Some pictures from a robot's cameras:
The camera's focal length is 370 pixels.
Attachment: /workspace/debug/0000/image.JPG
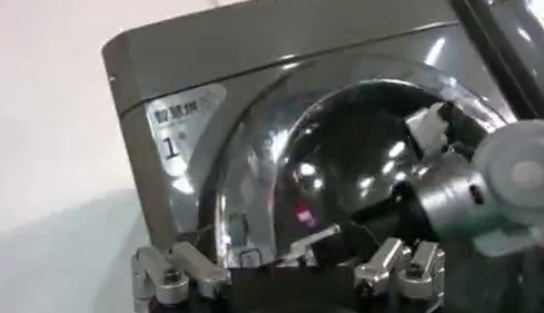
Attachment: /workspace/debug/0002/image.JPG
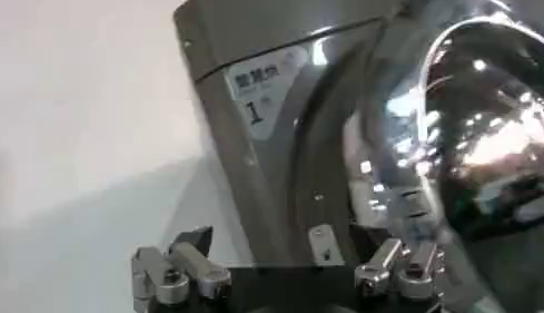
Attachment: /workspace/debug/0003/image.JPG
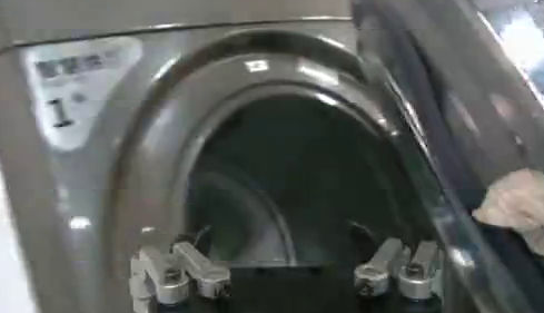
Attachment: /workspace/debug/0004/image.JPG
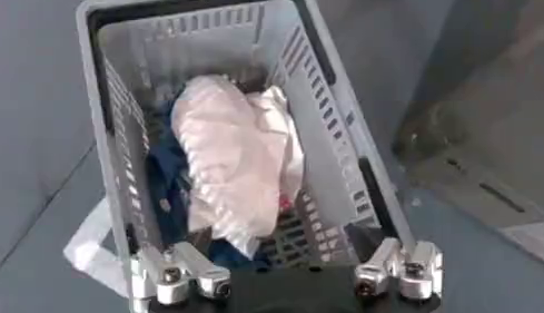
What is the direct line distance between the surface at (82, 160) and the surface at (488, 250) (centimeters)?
Around 53.7 centimeters
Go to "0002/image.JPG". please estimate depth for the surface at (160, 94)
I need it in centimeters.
Around 130.2 centimeters
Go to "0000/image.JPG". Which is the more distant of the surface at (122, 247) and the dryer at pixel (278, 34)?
The surface at (122, 247)
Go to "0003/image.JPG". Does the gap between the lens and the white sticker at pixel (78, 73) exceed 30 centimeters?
Yes
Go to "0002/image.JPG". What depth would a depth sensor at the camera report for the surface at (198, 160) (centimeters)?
Around 126.0 centimeters
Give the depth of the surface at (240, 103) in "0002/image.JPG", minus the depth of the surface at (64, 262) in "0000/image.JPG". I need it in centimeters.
-63.1 centimeters
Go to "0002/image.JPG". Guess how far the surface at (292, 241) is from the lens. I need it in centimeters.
Around 47.0 centimeters
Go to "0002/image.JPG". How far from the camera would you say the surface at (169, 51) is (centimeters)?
Around 134.9 centimeters
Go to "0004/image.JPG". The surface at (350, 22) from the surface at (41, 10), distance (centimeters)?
Around 46.2 centimeters
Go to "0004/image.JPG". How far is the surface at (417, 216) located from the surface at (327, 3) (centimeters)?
Around 35.2 centimeters
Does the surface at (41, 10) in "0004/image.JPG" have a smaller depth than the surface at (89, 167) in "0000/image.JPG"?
Yes
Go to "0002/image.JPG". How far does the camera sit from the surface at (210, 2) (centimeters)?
Around 54.5 centimeters
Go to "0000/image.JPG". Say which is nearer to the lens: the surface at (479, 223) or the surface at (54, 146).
The surface at (479, 223)
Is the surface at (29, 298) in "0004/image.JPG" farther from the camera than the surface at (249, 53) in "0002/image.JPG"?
No
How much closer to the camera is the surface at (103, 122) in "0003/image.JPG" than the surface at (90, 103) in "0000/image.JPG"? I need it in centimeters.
91.9 centimeters
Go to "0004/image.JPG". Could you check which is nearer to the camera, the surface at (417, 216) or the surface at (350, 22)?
The surface at (417, 216)
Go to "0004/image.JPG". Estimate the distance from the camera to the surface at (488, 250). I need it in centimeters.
Around 49.0 centimeters
